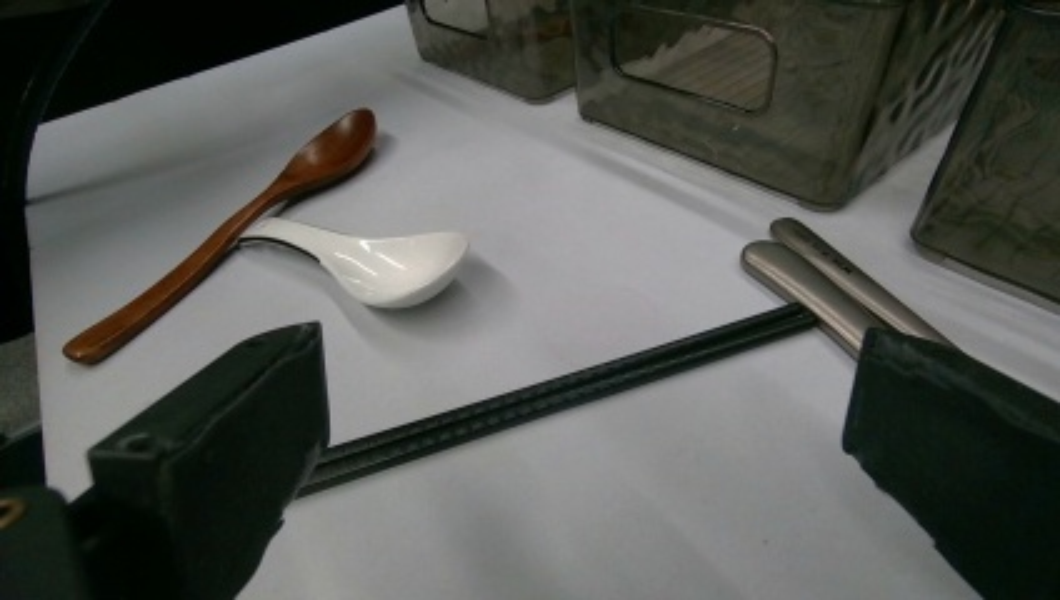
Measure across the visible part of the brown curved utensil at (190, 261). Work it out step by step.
Real span ≈ 17.4 cm
Edge pixels: (65, 356), (373, 124)
Span in pixels = √((373 − 65)² + (356 − 124)²) = 386 px
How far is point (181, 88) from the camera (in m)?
0.457
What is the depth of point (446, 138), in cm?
30.7
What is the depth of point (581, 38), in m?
0.264
